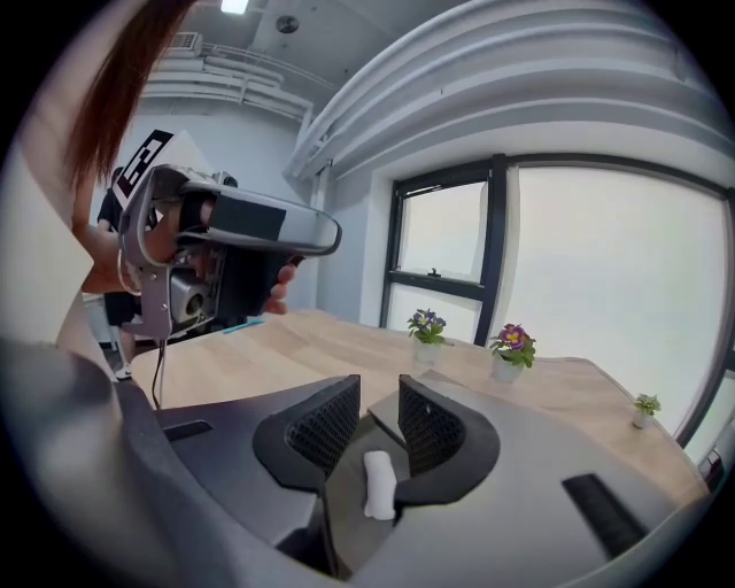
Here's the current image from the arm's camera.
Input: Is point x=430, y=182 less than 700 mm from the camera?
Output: no
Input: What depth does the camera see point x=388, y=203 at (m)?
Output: 1.461 m
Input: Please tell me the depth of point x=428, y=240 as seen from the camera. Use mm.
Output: 1329 mm
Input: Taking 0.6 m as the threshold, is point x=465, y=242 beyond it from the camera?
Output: yes
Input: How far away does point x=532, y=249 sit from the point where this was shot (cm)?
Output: 79.5 cm
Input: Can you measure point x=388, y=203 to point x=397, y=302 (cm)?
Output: 91.0 cm
